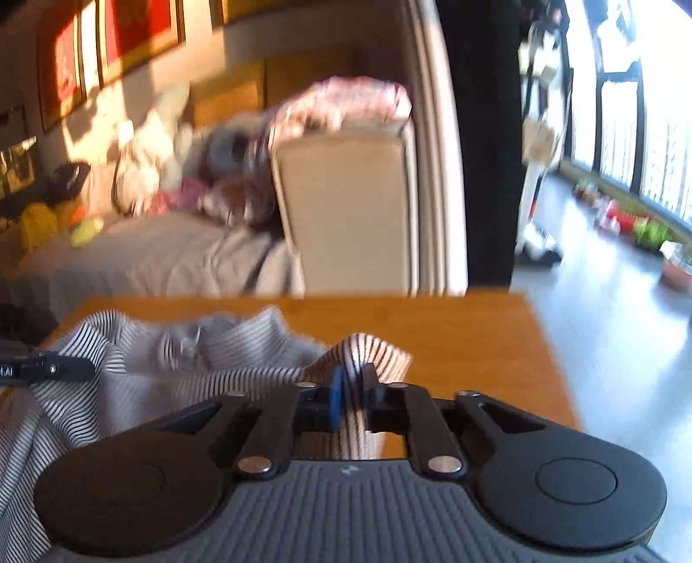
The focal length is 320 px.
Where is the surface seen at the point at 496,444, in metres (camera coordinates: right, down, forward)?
(0.032, 0.033, 0.060)

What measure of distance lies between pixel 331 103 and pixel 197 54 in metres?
1.23

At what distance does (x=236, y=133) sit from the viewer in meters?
1.03

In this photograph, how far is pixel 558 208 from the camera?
93.67 inches

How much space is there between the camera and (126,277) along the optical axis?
0.72 m

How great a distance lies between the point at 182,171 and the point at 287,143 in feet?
2.62

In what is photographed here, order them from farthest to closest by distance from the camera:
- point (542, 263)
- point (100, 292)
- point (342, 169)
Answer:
point (542, 263) → point (100, 292) → point (342, 169)

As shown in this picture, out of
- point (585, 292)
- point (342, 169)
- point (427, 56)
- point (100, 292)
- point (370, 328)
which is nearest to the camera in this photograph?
point (370, 328)

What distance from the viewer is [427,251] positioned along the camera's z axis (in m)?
0.93

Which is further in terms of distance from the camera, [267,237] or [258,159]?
[267,237]

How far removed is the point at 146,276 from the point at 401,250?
0.62 metres

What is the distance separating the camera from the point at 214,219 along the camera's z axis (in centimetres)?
76.8

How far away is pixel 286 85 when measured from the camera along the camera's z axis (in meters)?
1.13

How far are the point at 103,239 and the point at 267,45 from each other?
1077mm

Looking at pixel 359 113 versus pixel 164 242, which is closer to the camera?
pixel 359 113

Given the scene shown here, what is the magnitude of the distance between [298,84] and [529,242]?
140.9cm

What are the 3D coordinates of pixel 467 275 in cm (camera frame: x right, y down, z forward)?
(43.1, -7.0, 112.1)

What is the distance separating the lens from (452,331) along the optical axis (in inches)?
10.86

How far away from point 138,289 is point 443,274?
875mm

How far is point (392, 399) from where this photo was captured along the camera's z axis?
0.10 m

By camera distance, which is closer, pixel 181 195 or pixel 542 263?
pixel 181 195

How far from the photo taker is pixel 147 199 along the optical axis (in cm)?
108.6

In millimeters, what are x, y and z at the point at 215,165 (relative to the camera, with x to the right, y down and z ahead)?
(-504, -483, 1064)
